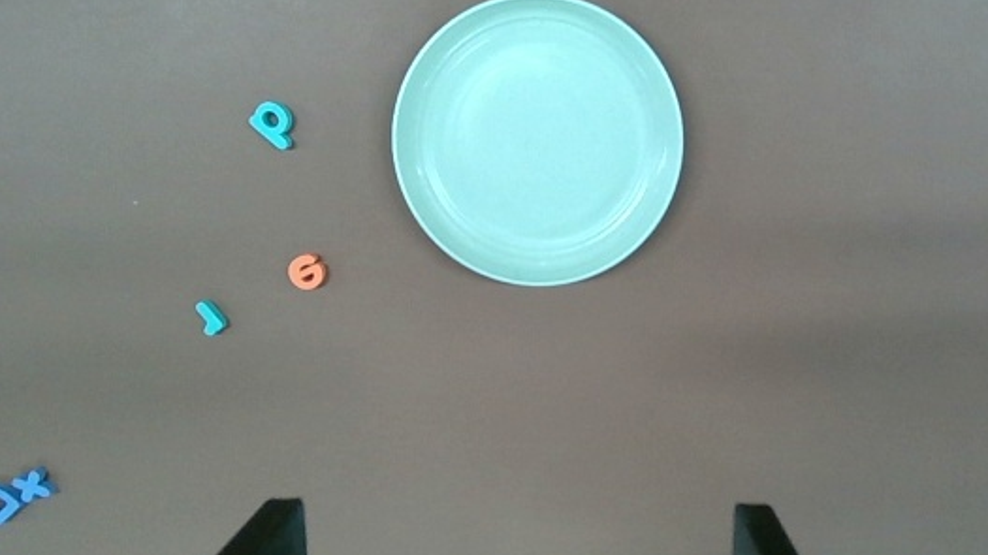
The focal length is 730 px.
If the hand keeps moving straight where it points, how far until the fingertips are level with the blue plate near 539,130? 366 millimeters
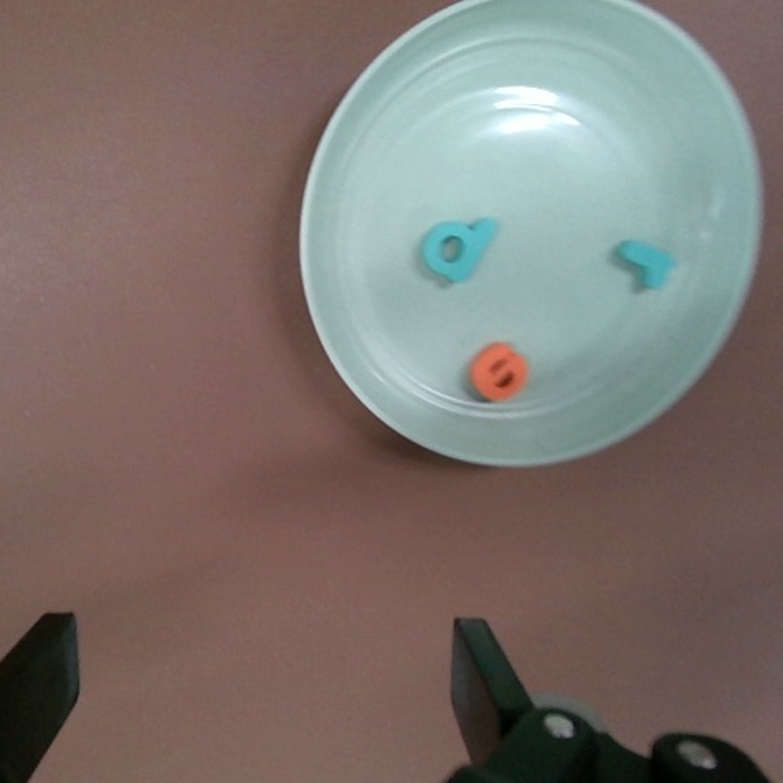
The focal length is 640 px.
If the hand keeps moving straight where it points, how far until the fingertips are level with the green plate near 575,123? 135 millimeters
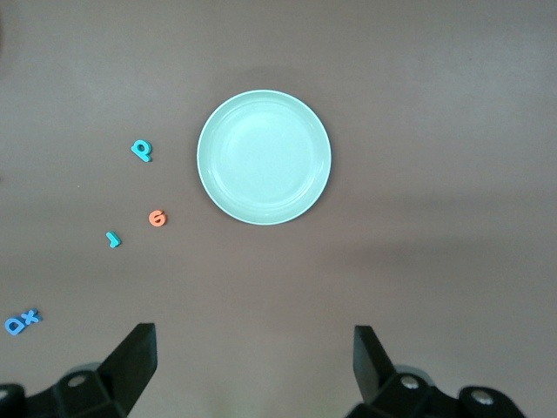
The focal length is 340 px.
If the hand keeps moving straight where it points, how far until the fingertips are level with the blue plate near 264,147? 366 millimeters
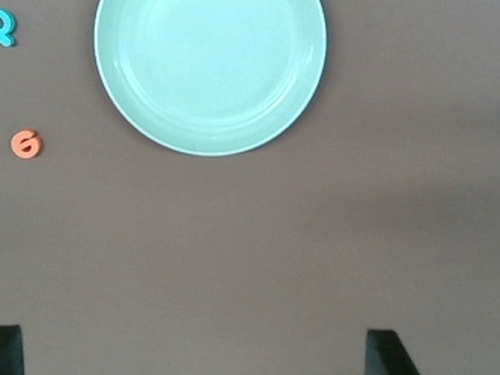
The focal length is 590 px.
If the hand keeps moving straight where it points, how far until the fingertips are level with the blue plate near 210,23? 366 millimeters
